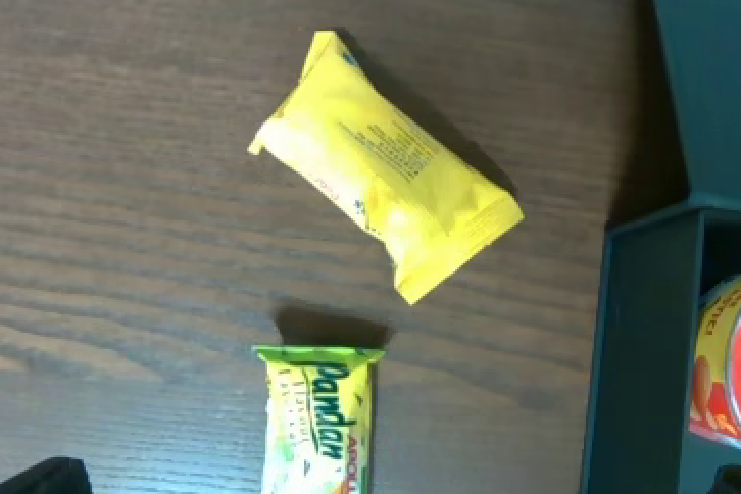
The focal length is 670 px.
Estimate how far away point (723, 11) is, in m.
0.29
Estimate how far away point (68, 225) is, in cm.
29.8
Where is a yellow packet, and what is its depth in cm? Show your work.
Location: (339, 135)
Endpoints: (294, 90), (469, 258)
Apparent span = √((469 − 294)² + (258 − 90)²) = 243 px
Actual span ≈ 10.3 cm
Distance = focal length × actual span ÷ apparent span = 670 × 10.3 ÷ 243 = 28.4 cm
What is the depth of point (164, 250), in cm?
30.0
